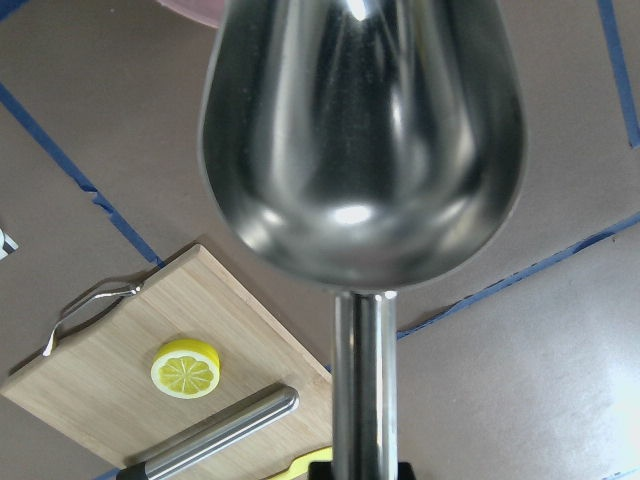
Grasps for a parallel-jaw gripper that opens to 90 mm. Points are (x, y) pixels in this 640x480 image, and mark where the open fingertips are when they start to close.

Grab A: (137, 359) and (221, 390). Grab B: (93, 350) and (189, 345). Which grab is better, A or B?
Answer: A

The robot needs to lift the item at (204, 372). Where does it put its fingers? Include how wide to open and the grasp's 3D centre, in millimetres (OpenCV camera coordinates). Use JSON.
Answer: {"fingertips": [[141, 358], [232, 370]], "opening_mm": 81, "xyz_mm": [-122, 115, 422]}

